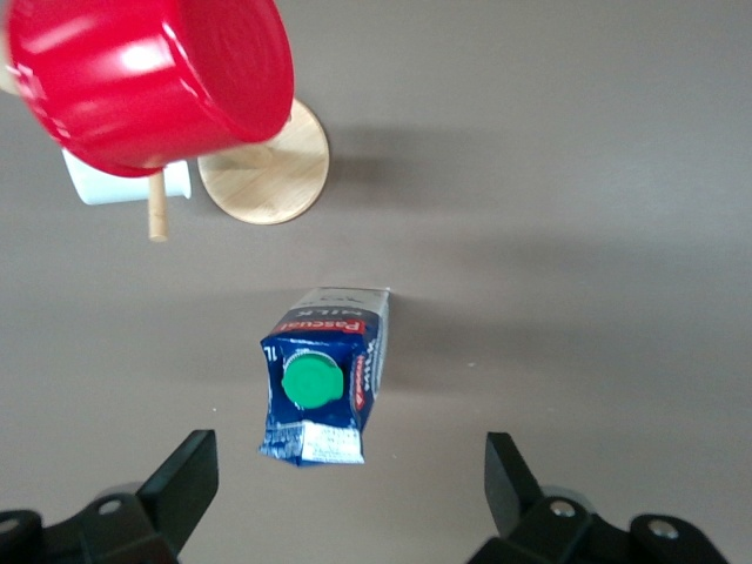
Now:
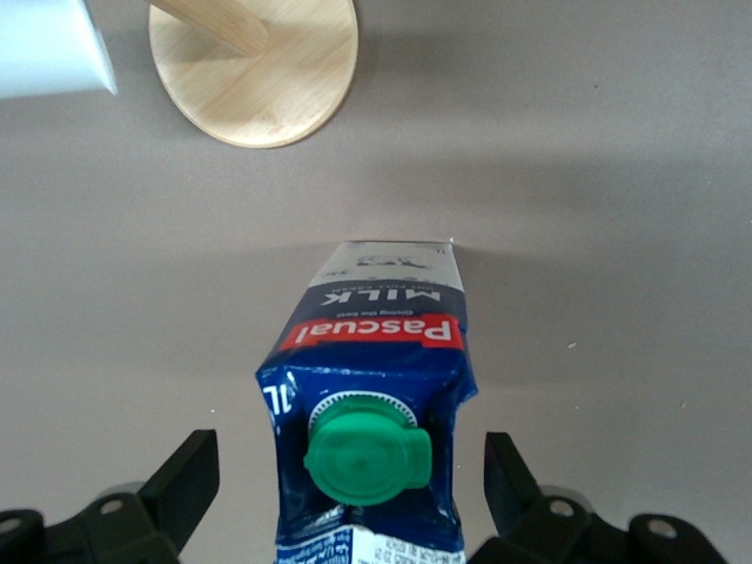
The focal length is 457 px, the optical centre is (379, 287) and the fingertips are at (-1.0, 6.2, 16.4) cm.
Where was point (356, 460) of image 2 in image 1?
[306, 383]
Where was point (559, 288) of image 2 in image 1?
[461, 324]
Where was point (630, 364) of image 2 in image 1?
[512, 379]
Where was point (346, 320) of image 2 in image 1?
[307, 321]
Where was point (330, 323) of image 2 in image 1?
[299, 322]
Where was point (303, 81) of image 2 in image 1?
[293, 184]
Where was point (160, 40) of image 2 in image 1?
[204, 157]
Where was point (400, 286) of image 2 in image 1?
[340, 308]
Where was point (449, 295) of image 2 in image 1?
[367, 314]
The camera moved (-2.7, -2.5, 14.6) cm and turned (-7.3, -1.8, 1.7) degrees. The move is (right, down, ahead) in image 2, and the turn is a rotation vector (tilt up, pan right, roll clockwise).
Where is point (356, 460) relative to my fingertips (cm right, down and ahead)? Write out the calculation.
Match in image 1: (306, 383)
Lens distortion: small
With the camera's turn undone = (306, 383) rotated by (7.3, 1.8, -1.7) degrees = (324, 325)
Shift in y = 325 - 460 = -135 px
Pixels from centre = 325 - 287 = 38 px
Depth = (focal length * move down - pixels from centre * move ahead) / shift = (457 * (-2.5) - 38 * 14.6) / (-135) = (-1142.5 - 554.8) / (-135) = -1697.3 / (-135) = 12.6 cm
Right of the camera = (x - centre x) * depth / focal length = (356 - 379) * 12.6 / 457 = -0.6 cm
Down from the camera = (y - centre y) * depth / focal length = (460 - 287) * 12.6 / 457 = 4.8 cm
Offset = (right, down, depth) - fingertips = (-0.6, 4.8, 12.6) - (-1.0, 6.2, 16.4) = (0.4, -1.4, -3.8) cm
Between the fingers? maybe
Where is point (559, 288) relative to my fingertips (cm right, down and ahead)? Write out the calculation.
Match in image 1: (461, 324)
Lens distortion: small
With the camera's turn undone = (461, 324) rotated by (7.3, 1.8, -1.7) degrees = (476, 263)
Shift in x = 476 - 559 = -83 px
Pixels from centre = 476 - 379 = 97 px
Depth = (focal length * move right - pixels from centre * move ahead) / shift = (457 * (-2.7) - 97 * 14.6) / (-83) = (-1233.9 - 1416.2) / (-83) = -2650.1 / (-83) = 31.9 cm
Right of the camera = (x - centre x) * depth / focal length = (559 - 379) * 31.9 / 457 = 12.6 cm
Down from the camera = (y - centre y) * depth / focal length = (288 - 287) * 31.9 / 457 = 0.1 cm
Offset = (right, down, depth) - fingertips = (12.6, 0.1, 31.9) - (-1.0, 6.2, 16.4) = (13.6, -6.1, 15.5) cm
Between the fingers? no
